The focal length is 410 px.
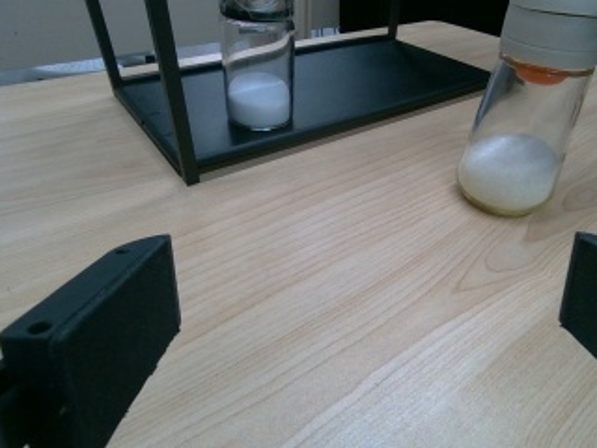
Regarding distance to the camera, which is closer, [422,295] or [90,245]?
[422,295]

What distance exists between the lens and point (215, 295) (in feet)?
0.732

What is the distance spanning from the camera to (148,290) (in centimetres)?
8.2

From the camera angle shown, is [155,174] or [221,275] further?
[155,174]

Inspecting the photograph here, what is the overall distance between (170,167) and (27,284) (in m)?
0.136

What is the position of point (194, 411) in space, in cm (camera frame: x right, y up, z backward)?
(-4.3, -7.8, -17.2)

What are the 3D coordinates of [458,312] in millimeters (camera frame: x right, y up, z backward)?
(85, -48, -211)

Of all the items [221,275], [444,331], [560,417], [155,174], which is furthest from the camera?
[155,174]

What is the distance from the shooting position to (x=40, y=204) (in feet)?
0.957

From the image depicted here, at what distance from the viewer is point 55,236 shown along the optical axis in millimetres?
265

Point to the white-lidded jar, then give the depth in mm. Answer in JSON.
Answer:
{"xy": [519, 140], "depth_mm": 250}

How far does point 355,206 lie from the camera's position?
28.9 cm

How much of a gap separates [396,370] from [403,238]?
0.322ft

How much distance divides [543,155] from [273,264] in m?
0.187

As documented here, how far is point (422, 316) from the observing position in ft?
0.686

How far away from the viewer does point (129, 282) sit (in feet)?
0.248

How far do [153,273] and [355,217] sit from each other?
8.12 inches

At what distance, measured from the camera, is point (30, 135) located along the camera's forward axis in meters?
0.376
